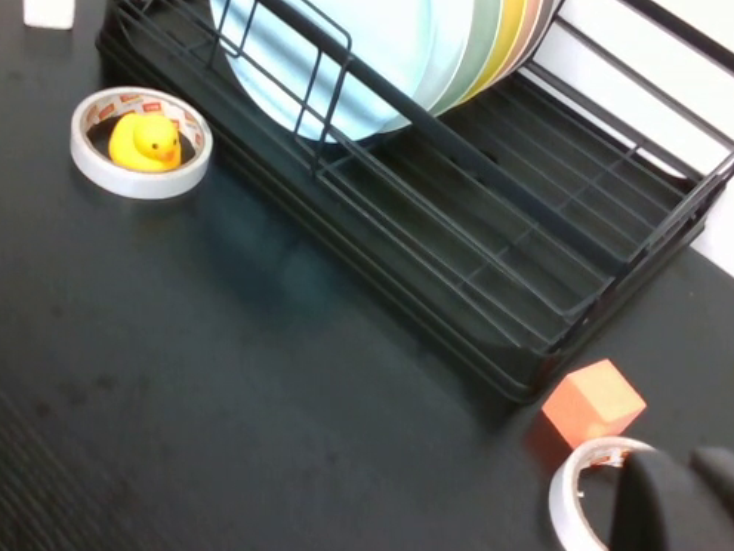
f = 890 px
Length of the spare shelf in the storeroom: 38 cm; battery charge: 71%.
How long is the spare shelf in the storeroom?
38 cm

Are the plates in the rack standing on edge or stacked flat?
standing on edge

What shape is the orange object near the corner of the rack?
a cube

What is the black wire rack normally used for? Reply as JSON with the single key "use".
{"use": "holding dishes while they dry"}

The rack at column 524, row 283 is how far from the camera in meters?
0.603 m.

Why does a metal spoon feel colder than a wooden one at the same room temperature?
Metal conducts heat away from your skin faster than wood does.

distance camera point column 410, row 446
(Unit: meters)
0.509 m.

